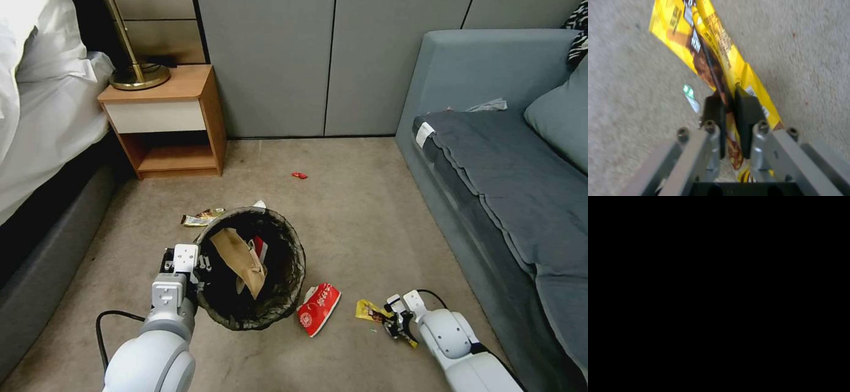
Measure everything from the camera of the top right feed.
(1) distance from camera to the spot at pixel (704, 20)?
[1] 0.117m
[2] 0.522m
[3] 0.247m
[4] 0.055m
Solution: [1]
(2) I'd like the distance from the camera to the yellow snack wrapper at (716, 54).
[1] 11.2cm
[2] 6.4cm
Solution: [1]
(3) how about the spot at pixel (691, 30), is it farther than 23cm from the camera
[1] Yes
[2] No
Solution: [2]
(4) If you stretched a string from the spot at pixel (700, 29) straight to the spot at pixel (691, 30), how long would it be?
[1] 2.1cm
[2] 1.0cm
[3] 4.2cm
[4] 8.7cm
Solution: [2]
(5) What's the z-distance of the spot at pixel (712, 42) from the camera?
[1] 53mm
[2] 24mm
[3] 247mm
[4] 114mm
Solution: [4]
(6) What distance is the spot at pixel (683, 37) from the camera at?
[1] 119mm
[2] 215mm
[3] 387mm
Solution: [1]
